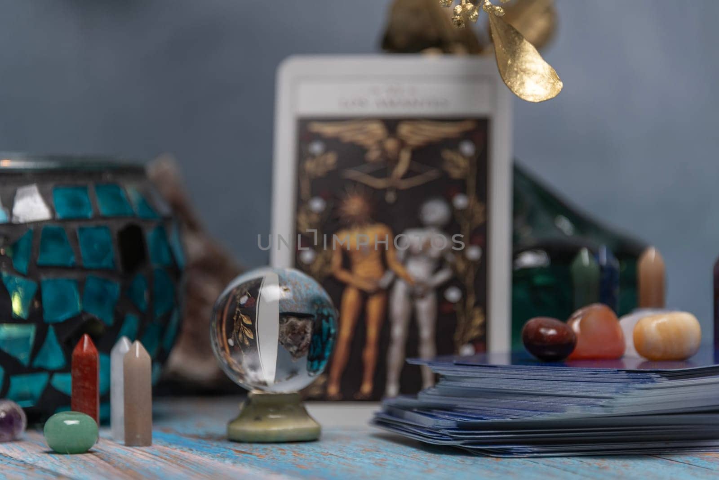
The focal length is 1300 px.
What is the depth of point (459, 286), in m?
0.408
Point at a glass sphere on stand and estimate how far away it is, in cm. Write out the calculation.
Location: (273, 350)
Edges: (272, 440), (275, 269)
Size in the image = √((275 − 272)² + (440 − 269)²) = 171 px
Physical size ≈ 4.6 cm
Distance = focal length × physical size ÷ size in the image = 1300 × 4.6 ÷ 171 = 35.0 cm
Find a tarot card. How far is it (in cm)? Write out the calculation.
Location: (395, 211)
Edges: (377, 55), (412, 392)
Size in the image = √((412 − 377)² + (392 − 55)²) = 339 px
Physical size ≈ 10.7 cm
Distance = focal length × physical size ÷ size in the image = 1300 × 10.7 ÷ 339 = 41.0 cm
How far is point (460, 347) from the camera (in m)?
0.406
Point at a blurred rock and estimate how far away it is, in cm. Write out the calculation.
Location: (197, 284)
Edges: (171, 157), (206, 388)
Size in the image = √((206 − 171)² + (388 − 157)²) = 234 px
Physical size ≈ 8.6 cm
Distance = focal length × physical size ÷ size in the image = 1300 × 8.6 ÷ 234 = 47.8 cm
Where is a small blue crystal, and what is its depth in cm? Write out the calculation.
Location: (608, 278)
Edges: (605, 245), (614, 311)
Size in the image = √((614 − 605)² + (311 − 245)²) = 67 px
Physical size ≈ 2.0 cm
Distance = focal length × physical size ÷ size in the image = 1300 × 2.0 ÷ 67 = 38.8 cm
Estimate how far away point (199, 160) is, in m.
0.525
